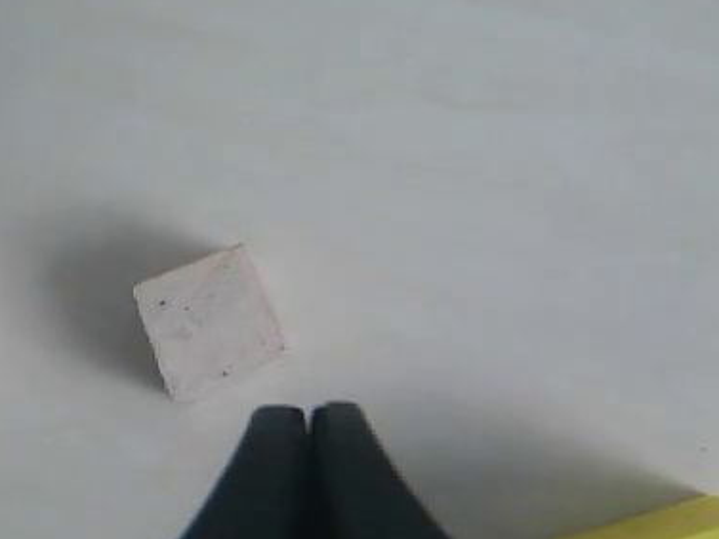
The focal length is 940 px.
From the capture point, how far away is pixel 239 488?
0.10m

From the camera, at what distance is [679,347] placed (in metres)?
0.34

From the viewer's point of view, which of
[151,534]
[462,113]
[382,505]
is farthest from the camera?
[462,113]

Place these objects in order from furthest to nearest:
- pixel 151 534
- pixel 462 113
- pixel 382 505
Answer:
1. pixel 462 113
2. pixel 151 534
3. pixel 382 505

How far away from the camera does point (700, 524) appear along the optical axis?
0.925 feet

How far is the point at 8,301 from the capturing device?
335 mm

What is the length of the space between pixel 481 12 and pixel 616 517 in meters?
0.19

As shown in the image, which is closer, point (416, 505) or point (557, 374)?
point (416, 505)

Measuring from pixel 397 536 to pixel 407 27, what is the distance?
293mm

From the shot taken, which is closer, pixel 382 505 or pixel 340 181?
pixel 382 505

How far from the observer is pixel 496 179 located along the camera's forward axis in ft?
1.13

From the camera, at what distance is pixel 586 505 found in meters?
0.33

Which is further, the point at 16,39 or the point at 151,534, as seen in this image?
the point at 16,39

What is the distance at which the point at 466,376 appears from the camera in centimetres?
33.3

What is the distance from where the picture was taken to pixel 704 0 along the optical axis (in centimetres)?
36.0

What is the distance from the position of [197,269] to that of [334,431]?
0.646ft

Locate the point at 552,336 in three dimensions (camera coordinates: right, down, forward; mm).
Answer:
(67, 23, 336)

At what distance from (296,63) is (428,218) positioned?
7.7 centimetres

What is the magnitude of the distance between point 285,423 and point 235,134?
0.25m

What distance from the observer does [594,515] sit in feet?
1.07

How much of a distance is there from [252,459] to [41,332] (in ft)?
0.83

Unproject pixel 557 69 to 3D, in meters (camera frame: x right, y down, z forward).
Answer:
(0.074, -0.075, 0.354)

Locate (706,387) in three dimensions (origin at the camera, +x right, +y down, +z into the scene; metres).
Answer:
(0.117, 0.040, 0.334)
